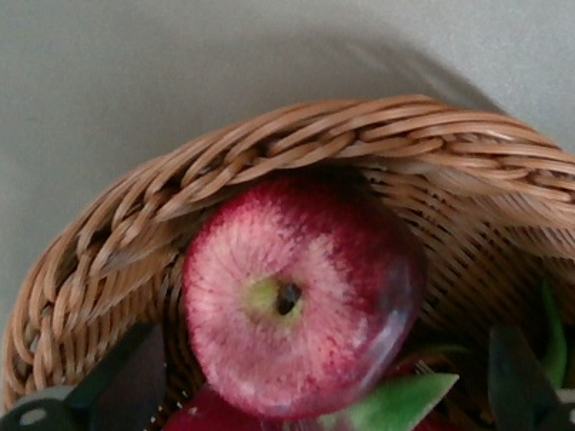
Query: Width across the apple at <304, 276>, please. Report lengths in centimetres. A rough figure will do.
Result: 7 centimetres
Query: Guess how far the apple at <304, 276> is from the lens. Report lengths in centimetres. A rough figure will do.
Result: 15 centimetres
